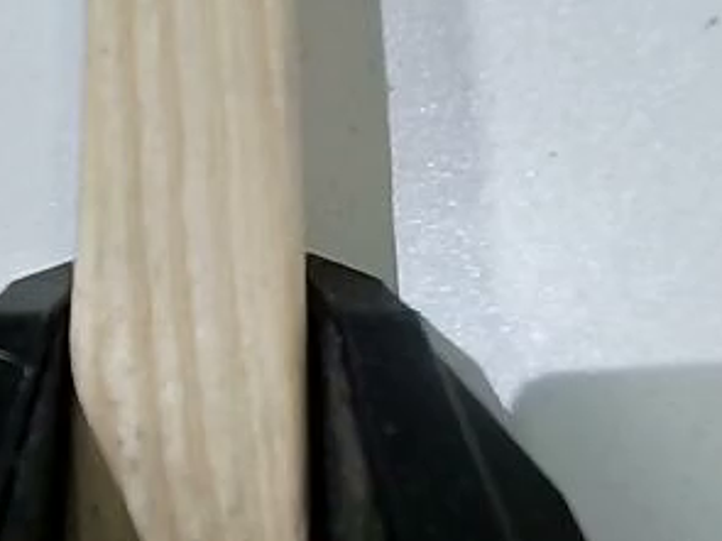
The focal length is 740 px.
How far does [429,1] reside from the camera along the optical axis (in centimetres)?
10.1

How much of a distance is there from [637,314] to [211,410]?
0.05 metres

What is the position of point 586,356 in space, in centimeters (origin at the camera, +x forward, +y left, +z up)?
(9.2, -2.5, -0.9)

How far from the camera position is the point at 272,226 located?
0.243ft

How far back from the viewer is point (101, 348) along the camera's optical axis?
0.07 metres

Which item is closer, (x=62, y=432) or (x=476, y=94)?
(x=62, y=432)

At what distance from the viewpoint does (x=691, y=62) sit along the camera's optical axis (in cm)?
9.5

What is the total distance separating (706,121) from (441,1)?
0.112 feet

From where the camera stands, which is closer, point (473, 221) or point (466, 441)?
point (466, 441)

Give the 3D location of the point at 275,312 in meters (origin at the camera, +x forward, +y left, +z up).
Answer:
(0.071, 0.008, -0.004)

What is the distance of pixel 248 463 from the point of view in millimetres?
66

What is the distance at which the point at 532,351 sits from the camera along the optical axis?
9.3 centimetres

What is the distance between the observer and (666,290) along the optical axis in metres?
0.09

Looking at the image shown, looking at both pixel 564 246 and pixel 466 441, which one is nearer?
pixel 466 441

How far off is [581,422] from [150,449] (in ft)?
0.16

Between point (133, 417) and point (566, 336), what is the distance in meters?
0.05

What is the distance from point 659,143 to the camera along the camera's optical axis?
0.09 metres

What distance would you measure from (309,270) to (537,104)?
37 millimetres

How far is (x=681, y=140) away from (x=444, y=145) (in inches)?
1.01

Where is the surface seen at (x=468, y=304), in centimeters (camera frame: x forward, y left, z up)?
(9.5, -1.3, -0.4)

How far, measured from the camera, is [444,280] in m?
0.10
